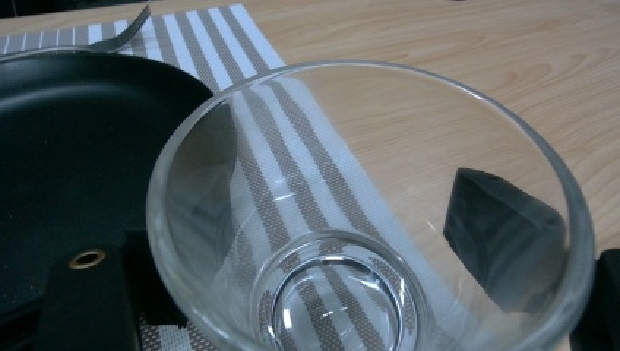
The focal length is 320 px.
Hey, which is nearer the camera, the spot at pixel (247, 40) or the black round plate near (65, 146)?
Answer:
the black round plate near (65, 146)
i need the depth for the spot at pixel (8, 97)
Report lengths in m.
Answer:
0.206 m
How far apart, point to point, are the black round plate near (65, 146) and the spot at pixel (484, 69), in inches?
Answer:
12.7 in
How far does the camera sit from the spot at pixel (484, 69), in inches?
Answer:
10.9 in
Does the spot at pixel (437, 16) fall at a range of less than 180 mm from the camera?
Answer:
no
